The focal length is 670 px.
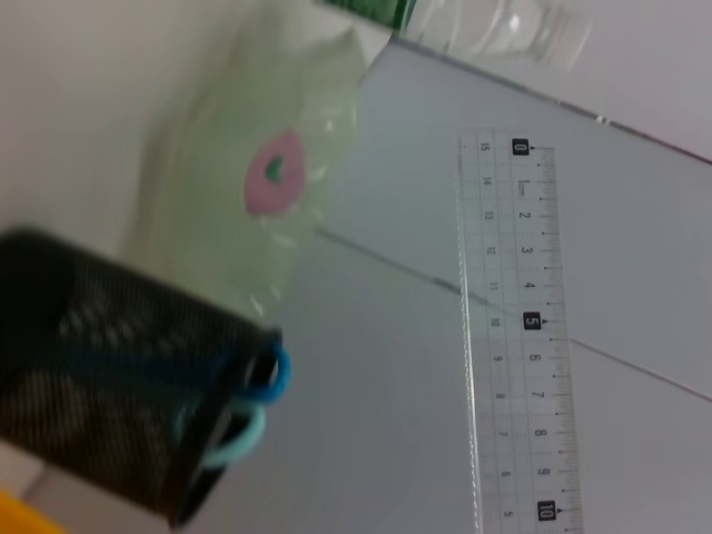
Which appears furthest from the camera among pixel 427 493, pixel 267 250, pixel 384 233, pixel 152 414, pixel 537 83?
pixel 537 83

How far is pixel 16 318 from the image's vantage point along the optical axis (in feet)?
0.736

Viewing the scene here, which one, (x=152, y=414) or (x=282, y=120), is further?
(x=282, y=120)

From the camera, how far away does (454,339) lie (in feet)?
1.706

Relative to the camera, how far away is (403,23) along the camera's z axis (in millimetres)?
368

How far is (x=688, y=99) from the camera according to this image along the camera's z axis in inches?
30.71

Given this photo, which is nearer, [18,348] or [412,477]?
[18,348]

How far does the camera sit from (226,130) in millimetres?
341

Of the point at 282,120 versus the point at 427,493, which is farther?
the point at 427,493

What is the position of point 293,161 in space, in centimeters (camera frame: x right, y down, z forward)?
(-4.4, -6.7, 42.1)

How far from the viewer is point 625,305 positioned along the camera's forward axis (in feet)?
1.950

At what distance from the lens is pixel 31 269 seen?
235mm

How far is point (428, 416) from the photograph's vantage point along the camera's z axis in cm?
46.6

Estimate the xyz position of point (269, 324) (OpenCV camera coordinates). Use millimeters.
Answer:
(-68, 40, 486)

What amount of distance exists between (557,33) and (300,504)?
30.2 centimetres

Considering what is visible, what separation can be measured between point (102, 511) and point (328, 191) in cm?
33.0

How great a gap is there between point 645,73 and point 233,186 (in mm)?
627

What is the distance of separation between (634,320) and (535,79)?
1.204 feet

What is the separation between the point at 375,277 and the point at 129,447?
1.116 ft

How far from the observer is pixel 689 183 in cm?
76.9

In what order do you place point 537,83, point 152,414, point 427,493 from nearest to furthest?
1. point 152,414
2. point 427,493
3. point 537,83

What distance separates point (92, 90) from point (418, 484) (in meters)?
0.299

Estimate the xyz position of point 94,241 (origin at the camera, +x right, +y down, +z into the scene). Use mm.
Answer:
(-125, -13, 315)
